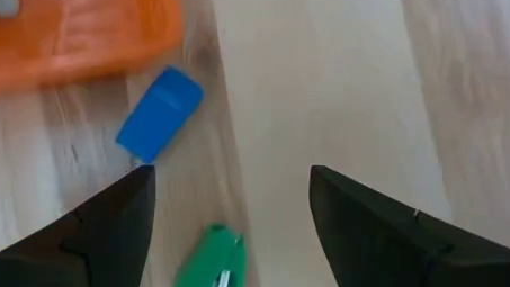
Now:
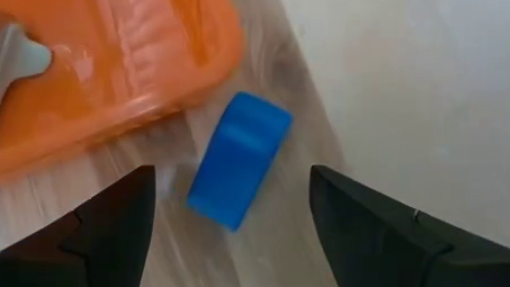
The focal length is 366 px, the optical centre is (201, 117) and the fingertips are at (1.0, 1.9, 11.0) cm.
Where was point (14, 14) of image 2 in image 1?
out of view
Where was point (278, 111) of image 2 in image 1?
[196, 86]
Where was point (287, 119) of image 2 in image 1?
[201, 93]
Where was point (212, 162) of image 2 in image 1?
[141, 114]
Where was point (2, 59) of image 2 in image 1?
out of view
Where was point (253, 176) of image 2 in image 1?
[170, 129]
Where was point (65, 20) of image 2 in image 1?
out of view
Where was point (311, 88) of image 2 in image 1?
[221, 74]
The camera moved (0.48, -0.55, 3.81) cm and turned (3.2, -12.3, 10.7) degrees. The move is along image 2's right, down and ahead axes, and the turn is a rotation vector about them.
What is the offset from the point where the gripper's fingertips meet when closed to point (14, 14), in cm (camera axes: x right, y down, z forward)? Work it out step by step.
Match in image 1: out of view, so can't triangulate
Estimated depth ≈ 14.5 cm
Right of the camera = (x - centre x) × depth / focal length = (14 - 201) × 14.5 / 366 = -7.4 cm
Down from the camera = (y - centre y) × depth / focal length = (14 - 117) × 14.5 / 366 = -4.1 cm
Offset = (right, down, depth) - fingertips = (-7.4, -4.1, 14.5) - (1.0, 1.9, 11.0) = (-8.4, -6.0, 3.5) cm
Between the fingers? no
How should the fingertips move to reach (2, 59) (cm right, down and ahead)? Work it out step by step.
Match in image 1: out of view, so can't triangulate
Estimated depth ≈ 13.0 cm
Right of the camera = (x - centre x) × depth / focal length = (2 - 201) × 13.0 / 366 = -7.1 cm
Down from the camera = (y - centre y) × depth / focal length = (59 - 117) × 13.0 / 366 = -2.1 cm
Offset = (right, down, depth) - fingertips = (-7.1, -2.1, 13.0) - (1.0, 1.9, 11.0) = (-8.1, -4.0, 2.0) cm
Between the fingers? no
